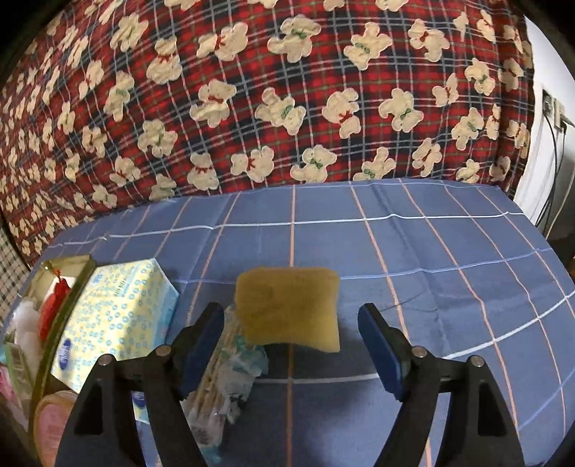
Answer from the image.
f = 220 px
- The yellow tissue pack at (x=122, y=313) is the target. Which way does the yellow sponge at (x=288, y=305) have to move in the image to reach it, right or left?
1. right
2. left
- 2. left
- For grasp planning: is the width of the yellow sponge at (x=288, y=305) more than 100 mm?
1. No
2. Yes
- 1. No
